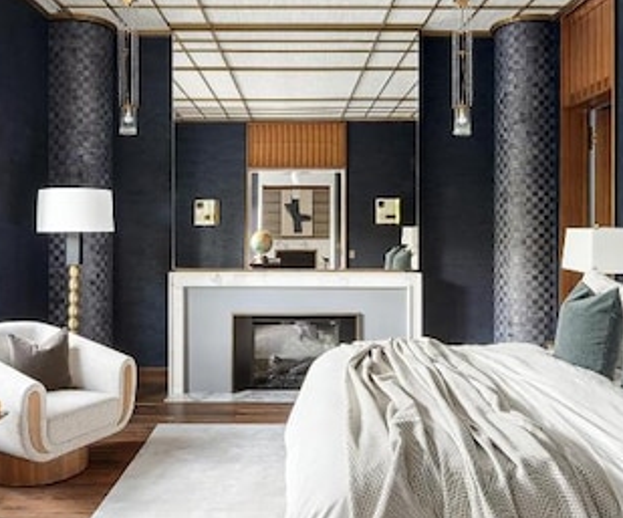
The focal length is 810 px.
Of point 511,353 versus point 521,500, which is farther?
point 511,353

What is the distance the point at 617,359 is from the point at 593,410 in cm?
77

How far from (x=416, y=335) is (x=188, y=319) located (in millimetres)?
1740

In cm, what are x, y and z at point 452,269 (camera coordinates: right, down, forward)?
(110, 8, 635)

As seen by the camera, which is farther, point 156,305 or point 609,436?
point 156,305

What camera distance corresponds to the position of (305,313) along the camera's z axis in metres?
6.21

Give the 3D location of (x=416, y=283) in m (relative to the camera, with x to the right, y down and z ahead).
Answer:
(0.79, 0.18, 6.17)

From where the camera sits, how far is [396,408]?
2.59 metres

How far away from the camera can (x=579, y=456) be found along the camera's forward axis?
214cm

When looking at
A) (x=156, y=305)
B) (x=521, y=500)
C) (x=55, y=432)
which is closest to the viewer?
(x=521, y=500)

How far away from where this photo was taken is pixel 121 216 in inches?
246

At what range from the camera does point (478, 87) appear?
6292mm

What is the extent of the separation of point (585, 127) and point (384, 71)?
1.67 metres

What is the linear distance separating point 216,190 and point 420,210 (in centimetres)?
172

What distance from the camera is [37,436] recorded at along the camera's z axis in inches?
144

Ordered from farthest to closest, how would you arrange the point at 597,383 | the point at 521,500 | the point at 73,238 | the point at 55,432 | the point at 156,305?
the point at 156,305 → the point at 73,238 → the point at 55,432 → the point at 597,383 → the point at 521,500

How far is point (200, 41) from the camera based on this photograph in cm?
605

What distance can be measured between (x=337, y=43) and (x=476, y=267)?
2030mm

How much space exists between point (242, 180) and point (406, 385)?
14.0 ft

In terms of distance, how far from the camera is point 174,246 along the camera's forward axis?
6357 mm

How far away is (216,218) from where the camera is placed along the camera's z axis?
6734 mm

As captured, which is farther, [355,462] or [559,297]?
[559,297]

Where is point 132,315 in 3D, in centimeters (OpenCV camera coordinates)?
(-142, 44, 632)
